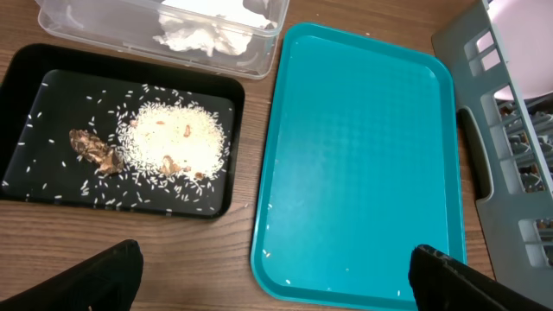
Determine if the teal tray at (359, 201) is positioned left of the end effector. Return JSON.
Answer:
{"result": false}
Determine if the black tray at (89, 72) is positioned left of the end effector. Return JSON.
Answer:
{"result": true}
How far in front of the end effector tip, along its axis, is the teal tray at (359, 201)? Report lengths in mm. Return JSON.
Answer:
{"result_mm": 258}
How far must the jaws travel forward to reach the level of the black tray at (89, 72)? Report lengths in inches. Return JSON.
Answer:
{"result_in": 12.0}
